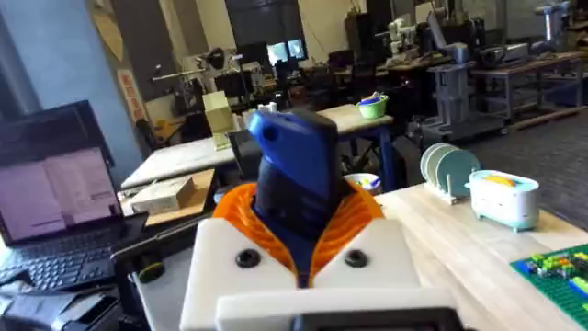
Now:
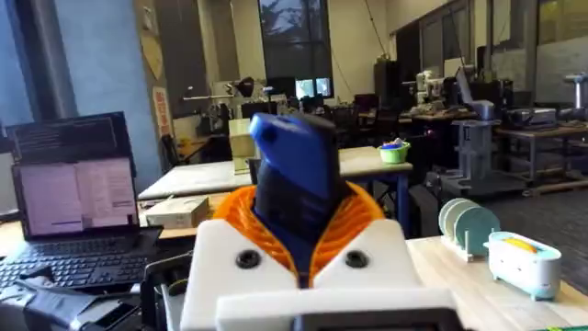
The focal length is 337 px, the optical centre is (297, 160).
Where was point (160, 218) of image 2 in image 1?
[145, 204]
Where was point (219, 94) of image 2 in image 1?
[189, 69]
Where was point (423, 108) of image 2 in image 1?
[398, 58]
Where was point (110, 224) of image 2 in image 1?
[93, 218]
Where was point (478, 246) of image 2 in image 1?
[460, 188]
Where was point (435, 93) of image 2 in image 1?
[409, 41]
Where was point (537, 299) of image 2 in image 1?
[518, 230]
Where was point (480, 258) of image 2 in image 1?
[463, 199]
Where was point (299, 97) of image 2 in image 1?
[272, 62]
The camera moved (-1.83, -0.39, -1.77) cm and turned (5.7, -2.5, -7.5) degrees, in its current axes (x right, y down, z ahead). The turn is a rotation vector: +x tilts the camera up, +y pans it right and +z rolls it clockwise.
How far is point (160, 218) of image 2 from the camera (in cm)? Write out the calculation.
Match in image 1: (145, 204)
Lens distortion: small
Corrected for the turn = (145, 204) rotated by (-5.7, 2.5, 7.5) degrees = (154, 218)
Disparity in x = 154 − 160 = -6 px, too small to triangulate
Estimated depth ≈ 129.5 cm
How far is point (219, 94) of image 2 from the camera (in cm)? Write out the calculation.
Match in image 1: (189, 69)
Lens distortion: small
Corrected for the turn = (189, 69) rotated by (-5.7, 2.5, 7.5) degrees = (217, 93)
Disparity in x = 217 − 219 = -2 px, too small to triangulate
Estimated depth ≈ 532.6 cm
